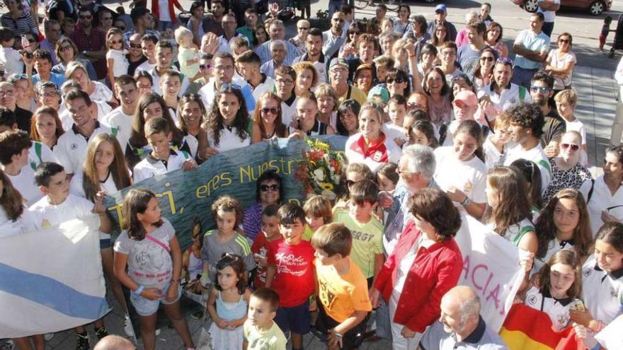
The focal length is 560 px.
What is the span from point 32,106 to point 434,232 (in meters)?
5.37

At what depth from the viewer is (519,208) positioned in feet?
13.1

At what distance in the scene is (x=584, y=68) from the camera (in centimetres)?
1333

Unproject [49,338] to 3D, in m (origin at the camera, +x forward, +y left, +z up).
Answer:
(4.93, 2.30, -1.44)

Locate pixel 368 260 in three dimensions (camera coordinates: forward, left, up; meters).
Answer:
(4.46, -0.45, -0.68)

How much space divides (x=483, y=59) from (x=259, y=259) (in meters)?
4.44

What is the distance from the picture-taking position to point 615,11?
2112cm

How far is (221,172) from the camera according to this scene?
5227 millimetres

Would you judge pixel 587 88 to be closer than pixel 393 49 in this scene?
No

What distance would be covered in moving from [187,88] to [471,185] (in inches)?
163

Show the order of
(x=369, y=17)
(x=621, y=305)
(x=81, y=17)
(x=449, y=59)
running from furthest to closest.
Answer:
1. (x=369, y=17)
2. (x=81, y=17)
3. (x=449, y=59)
4. (x=621, y=305)

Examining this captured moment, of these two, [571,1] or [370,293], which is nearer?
[370,293]

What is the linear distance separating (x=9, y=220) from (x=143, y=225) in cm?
101

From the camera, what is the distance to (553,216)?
163 inches

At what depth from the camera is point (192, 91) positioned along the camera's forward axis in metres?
7.21

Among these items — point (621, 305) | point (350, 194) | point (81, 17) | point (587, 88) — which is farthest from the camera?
point (587, 88)

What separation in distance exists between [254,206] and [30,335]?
207 centimetres

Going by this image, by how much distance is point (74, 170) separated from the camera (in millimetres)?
5227

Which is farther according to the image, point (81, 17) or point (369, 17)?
point (369, 17)

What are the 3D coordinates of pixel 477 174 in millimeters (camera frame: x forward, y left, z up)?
(4582, -1360, 6)

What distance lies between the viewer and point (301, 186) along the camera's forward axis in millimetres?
5469

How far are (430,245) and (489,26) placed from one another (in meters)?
6.61

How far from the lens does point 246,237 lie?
4559 mm
